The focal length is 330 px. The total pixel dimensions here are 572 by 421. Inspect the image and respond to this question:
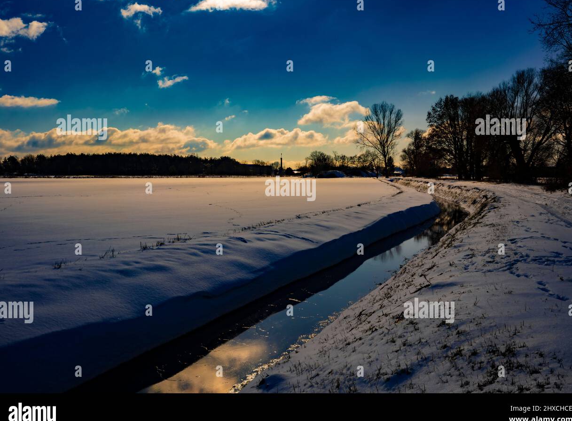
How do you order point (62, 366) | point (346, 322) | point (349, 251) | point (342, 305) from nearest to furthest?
point (62, 366) → point (346, 322) → point (342, 305) → point (349, 251)

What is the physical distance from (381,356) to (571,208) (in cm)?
1553

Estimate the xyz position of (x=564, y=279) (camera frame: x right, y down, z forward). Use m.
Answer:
(4.96, 1.24, 5.85)

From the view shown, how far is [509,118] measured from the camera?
38467 millimetres

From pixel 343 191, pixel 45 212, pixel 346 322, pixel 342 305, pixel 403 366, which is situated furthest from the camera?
pixel 343 191

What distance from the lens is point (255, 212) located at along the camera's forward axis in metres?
18.5

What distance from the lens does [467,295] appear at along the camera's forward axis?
18.8 feet

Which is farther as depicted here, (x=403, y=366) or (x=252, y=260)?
(x=252, y=260)

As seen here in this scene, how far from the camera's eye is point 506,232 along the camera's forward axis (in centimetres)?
1044

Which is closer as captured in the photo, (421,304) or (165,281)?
(421,304)

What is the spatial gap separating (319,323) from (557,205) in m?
15.4

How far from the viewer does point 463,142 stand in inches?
2055

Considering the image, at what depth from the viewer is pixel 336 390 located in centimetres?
391

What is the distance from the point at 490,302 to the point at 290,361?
3299 millimetres

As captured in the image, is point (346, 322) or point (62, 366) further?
point (346, 322)

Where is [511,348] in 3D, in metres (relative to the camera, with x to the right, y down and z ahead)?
(2.61, 1.60, 3.80)

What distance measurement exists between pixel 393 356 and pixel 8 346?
5466 millimetres

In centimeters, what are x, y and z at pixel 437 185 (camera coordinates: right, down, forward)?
(1963, -318, 4264)

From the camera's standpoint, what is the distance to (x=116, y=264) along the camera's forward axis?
786 cm

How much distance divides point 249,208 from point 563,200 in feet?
56.2

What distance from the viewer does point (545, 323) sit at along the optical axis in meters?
4.19
